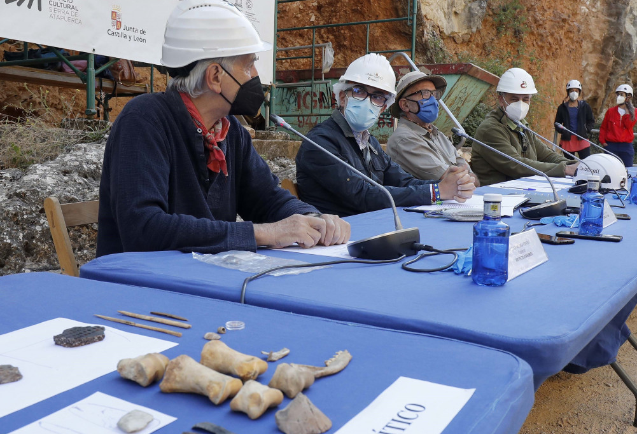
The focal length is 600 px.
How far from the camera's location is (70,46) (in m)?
3.84

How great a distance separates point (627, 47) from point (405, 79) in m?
15.9

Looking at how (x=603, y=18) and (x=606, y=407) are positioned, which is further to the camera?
(x=603, y=18)

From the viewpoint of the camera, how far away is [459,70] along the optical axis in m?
7.56

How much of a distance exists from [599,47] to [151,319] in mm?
18834

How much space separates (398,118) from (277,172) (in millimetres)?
1344

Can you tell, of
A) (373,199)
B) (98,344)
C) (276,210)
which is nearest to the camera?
(98,344)

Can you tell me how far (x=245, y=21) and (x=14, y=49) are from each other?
20.0 feet

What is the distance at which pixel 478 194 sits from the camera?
346 centimetres

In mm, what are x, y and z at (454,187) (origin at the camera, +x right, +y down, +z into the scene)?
(675, -146, 2972)

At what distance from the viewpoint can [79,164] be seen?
11.8 ft

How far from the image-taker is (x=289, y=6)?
1246cm

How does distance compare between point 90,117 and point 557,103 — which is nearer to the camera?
point 90,117

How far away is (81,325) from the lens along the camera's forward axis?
3.47 ft

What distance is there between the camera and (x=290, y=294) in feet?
4.16

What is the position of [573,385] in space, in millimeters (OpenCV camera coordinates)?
(1201, 793, 2857)

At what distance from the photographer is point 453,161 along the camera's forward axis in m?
4.44

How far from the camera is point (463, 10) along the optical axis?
42.2ft

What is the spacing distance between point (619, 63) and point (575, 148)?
394 inches

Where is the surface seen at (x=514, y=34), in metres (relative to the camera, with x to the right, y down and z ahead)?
(4.68, -4.36, 14.22)

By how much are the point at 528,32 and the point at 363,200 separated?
43.1 feet

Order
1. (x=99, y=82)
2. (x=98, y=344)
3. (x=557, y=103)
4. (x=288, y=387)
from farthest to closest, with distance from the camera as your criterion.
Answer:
(x=557, y=103)
(x=99, y=82)
(x=98, y=344)
(x=288, y=387)

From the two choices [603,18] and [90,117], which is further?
[603,18]
